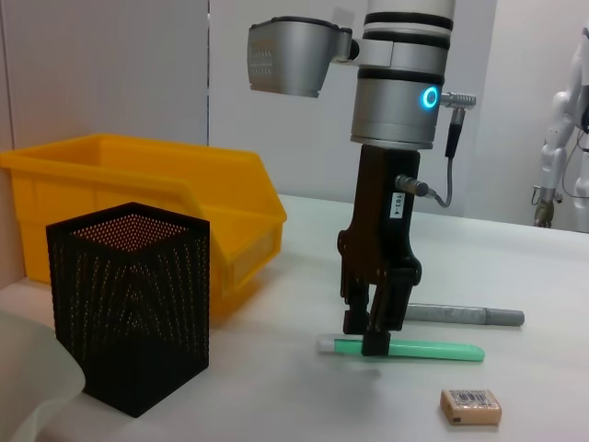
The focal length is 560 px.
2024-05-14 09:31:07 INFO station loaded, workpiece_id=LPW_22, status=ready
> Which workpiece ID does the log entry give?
The log entry gives the workpiece ID as LPW_22.
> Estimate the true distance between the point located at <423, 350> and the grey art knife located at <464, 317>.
I get 80 mm.
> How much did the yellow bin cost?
I can't tell the bin's price from a photo.
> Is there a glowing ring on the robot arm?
Yes, there is.
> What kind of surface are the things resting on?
A white tabletop
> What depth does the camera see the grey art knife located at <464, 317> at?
484 mm.
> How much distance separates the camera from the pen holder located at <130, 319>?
I'd say 324 mm.
